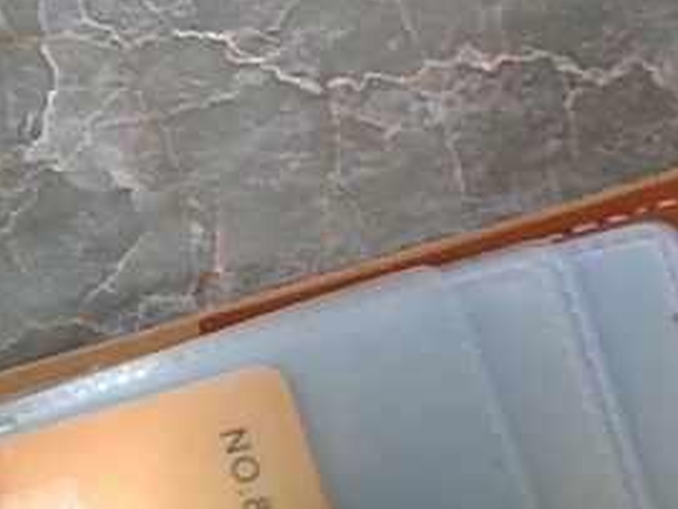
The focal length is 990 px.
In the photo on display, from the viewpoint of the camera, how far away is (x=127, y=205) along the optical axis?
0.349ft

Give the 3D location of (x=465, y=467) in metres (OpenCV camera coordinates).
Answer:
(0.012, 0.020, 0.093)

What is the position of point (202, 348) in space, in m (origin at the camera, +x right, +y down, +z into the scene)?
(-0.013, 0.009, 0.100)

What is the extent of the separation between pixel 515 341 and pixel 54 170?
0.05 meters

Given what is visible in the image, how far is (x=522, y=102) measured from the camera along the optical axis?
3.62 inches

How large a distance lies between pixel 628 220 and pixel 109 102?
0.179 ft

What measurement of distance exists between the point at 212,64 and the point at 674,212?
4.8 cm

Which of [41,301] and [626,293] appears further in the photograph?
[41,301]

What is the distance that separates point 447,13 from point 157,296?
43 mm

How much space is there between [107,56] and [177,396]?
0.04m

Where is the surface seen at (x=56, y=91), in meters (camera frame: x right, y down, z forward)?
(-0.030, -0.017, 0.107)

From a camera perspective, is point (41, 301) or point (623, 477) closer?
point (623, 477)

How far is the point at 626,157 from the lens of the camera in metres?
0.09

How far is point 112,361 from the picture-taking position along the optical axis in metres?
0.11

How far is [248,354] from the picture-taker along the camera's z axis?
9.8 cm

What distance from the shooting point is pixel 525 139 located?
9.2 centimetres

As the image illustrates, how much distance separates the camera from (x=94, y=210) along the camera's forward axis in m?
0.11

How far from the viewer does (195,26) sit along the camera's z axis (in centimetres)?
10.1

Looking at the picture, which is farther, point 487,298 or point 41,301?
point 41,301

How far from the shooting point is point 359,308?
9.5cm

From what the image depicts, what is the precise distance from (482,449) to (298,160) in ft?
0.11
